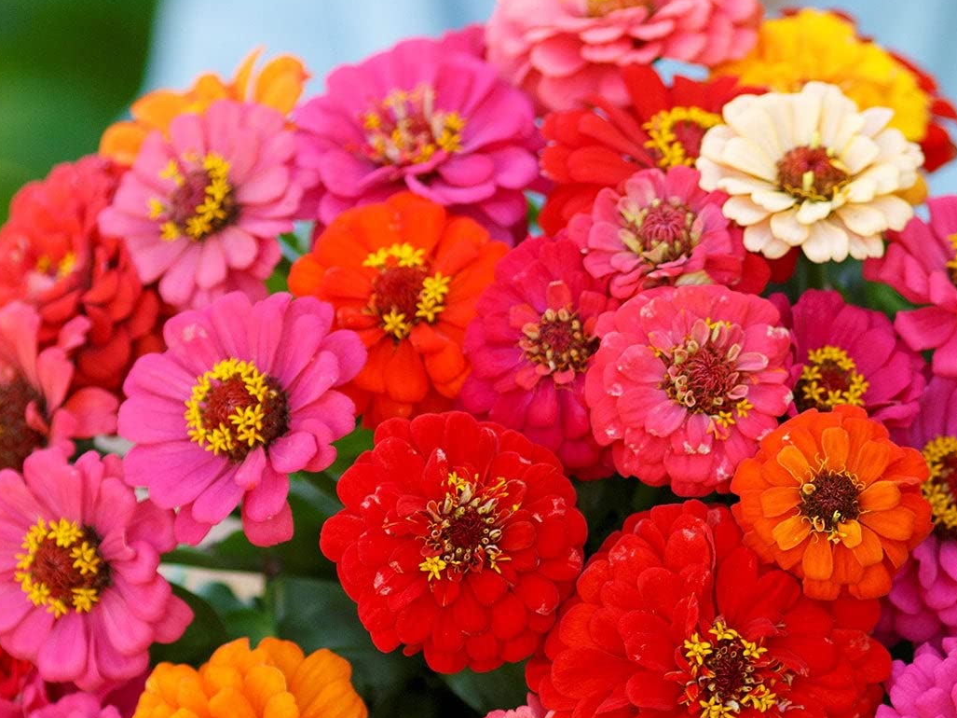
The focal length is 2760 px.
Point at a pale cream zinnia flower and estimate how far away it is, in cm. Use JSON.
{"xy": [812, 173], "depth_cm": 63.5}
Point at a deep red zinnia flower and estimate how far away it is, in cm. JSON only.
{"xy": [708, 651], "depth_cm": 59.6}
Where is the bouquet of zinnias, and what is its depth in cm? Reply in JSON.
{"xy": [661, 611], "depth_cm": 59.4}
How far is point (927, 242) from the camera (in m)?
0.65
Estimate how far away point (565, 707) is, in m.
0.60
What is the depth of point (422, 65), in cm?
68.1
